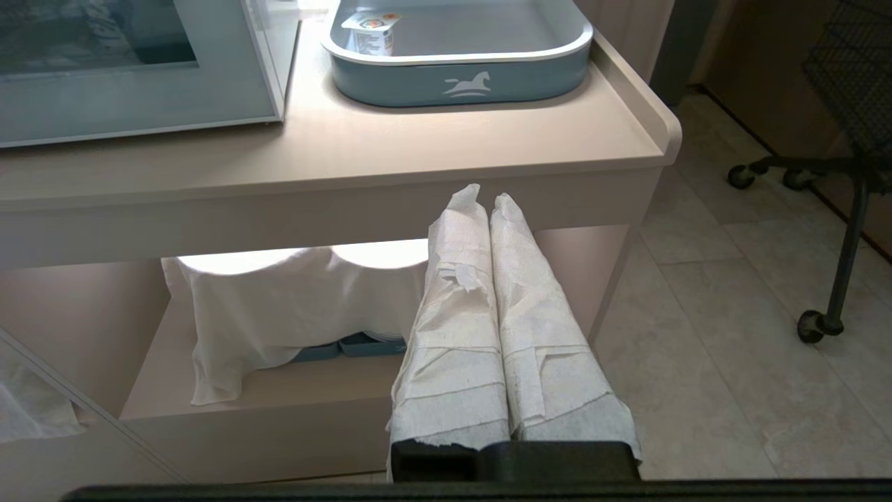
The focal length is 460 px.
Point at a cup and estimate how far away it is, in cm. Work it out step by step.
Position in the image: (373, 31)
Edges: (343, 29), (392, 36)
Span in the image = √((392 - 343)² + (36 - 29)²) = 49 px
Real span ≈ 6.3 cm
Depth = focal length × real span / span in the image = 460 × 6.3 / 49 = 59.1 cm
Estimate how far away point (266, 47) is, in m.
0.485
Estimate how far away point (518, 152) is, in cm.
48.6
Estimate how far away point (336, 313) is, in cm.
77.5
